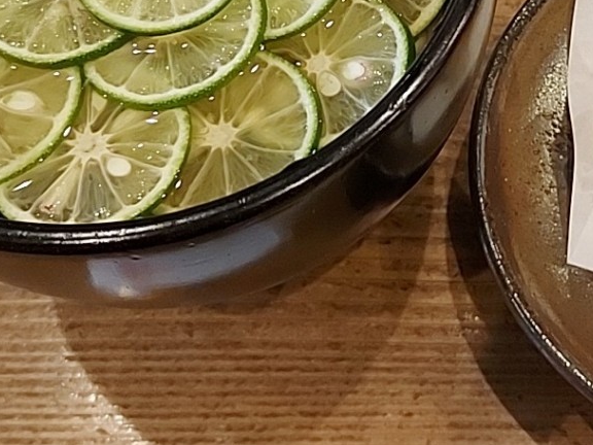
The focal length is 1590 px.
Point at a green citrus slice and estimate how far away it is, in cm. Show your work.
Position in the image: (101, 166)
Endpoints: (2, 212), (187, 124)
Apparent span = √((187 − 2)² + (212 − 124)²) = 205 px
True span ≈ 4.3 cm
Distance from the camera = focal length × true span / apparent span = 1590 × 4.3 / 205 = 33.4 cm
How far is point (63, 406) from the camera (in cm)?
37.0
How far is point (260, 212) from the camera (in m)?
0.299
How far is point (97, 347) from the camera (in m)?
0.376
